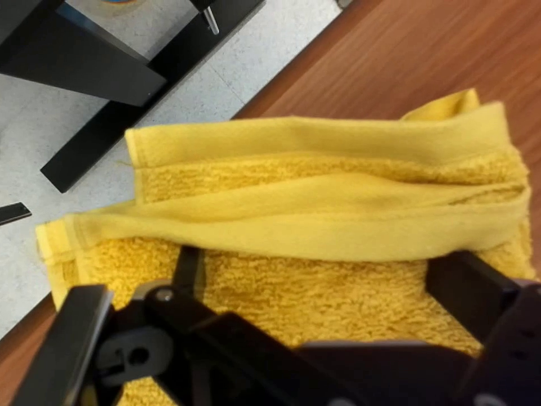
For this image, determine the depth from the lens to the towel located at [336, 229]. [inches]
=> Somewhere near 5.6 in.
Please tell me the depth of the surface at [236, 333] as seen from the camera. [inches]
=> That's 3.6 in.
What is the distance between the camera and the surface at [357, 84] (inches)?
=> The camera is 6.5 in from the surface at [357, 84].
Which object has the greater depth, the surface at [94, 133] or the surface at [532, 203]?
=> The surface at [94, 133] is more distant.
